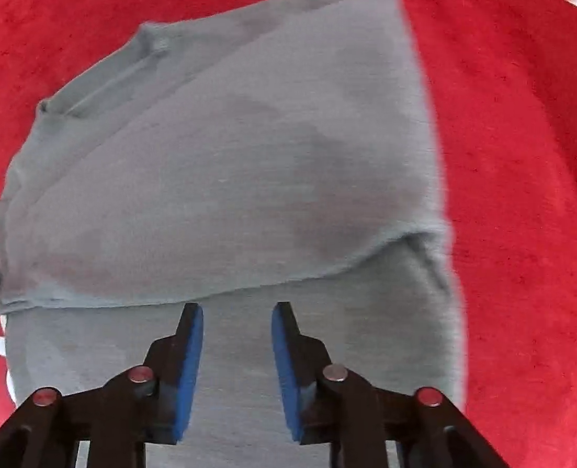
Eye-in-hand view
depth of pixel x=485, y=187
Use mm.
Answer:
139 mm.
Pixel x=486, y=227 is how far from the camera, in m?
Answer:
Approximately 0.135 m.
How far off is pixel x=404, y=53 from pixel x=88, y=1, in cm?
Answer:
They're about 21.7 cm apart.
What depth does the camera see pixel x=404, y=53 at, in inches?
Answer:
That's 5.8 in.
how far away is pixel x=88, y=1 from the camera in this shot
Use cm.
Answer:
Estimated at 15.4 cm.
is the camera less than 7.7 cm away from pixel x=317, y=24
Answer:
no
